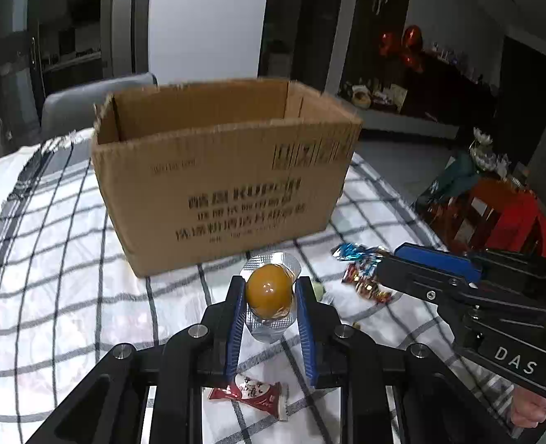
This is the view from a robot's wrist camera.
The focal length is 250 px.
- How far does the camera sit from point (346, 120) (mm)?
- 208 mm
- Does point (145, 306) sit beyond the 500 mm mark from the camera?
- no
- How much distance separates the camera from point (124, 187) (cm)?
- 15.9 cm
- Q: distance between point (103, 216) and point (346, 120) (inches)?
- 12.6 in
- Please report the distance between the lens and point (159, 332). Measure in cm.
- 20.0 cm
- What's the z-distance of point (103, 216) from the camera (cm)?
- 29.1 cm
